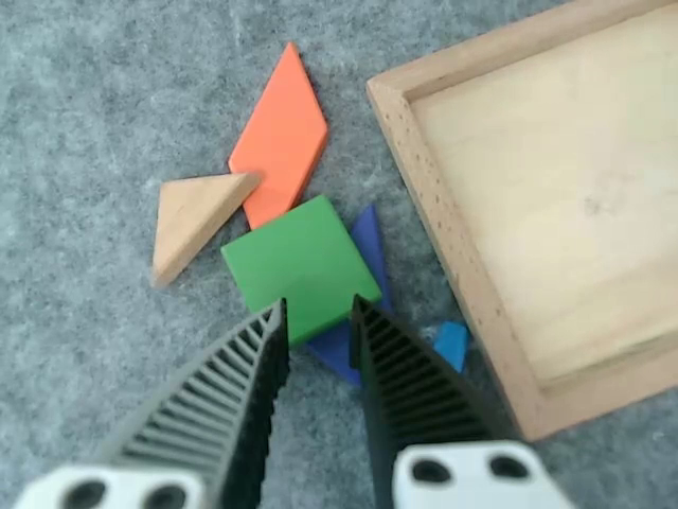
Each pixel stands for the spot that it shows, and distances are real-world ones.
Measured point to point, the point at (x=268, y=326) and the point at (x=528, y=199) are 9 cm apart.
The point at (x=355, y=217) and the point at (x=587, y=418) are 9 cm apart.
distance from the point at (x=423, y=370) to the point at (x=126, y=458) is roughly 6 cm
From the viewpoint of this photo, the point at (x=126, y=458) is 8 cm away.
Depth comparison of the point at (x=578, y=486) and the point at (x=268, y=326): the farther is the point at (x=578, y=486).
